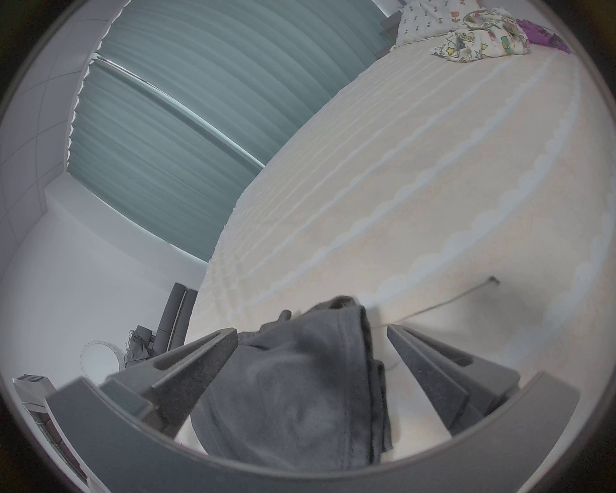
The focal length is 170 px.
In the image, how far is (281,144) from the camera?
129.3cm

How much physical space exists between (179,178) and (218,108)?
30.82 inches

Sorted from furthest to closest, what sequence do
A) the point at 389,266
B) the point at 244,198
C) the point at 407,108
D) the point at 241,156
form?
the point at 241,156 → the point at 244,198 → the point at 407,108 → the point at 389,266

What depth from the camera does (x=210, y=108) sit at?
0.981 meters

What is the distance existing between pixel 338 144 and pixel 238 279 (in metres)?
0.371

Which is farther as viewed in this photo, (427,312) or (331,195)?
(331,195)

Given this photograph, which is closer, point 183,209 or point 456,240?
point 456,240

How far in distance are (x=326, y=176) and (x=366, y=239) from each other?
7.10 inches

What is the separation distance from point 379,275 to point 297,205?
22.7 centimetres

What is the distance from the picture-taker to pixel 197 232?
1.778 m

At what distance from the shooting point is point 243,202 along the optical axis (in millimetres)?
945

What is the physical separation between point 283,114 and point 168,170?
1.226 metres

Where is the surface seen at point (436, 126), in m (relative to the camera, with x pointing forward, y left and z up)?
(0.146, -0.161, 0.150)

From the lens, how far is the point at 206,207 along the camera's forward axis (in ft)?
5.245

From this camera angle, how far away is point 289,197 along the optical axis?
0.373 metres

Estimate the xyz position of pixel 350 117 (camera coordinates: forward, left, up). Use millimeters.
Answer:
(382, -118, 359)

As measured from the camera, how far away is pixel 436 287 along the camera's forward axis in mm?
91

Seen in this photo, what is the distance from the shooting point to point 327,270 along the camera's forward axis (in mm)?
174

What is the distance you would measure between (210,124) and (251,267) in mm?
1471

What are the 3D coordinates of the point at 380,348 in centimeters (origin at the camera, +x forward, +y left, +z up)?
(9.8, -5.0, -6.9)

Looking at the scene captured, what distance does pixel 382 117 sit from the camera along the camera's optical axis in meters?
0.254

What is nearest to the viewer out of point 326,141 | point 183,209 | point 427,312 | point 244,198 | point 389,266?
point 427,312

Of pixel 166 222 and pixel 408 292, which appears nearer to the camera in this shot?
pixel 408 292
